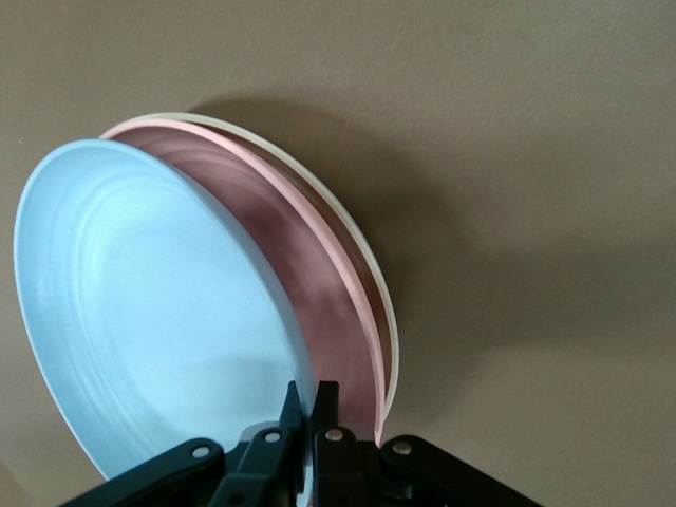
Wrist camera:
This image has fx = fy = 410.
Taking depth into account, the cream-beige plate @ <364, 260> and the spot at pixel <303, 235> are 1.2 in apart.
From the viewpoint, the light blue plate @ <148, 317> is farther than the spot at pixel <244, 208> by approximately 1.5 in.
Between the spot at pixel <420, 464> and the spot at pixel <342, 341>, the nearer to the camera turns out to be the spot at pixel <420, 464>.
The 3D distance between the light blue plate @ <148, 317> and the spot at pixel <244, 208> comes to 3.7 in.
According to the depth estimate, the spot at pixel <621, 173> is 5.4 in from the camera.
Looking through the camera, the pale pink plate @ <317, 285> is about 7.5 in away.
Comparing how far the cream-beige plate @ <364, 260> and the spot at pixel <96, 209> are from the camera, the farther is the spot at pixel <96, 209>.
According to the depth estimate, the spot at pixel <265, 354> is 7.8 in from the camera.
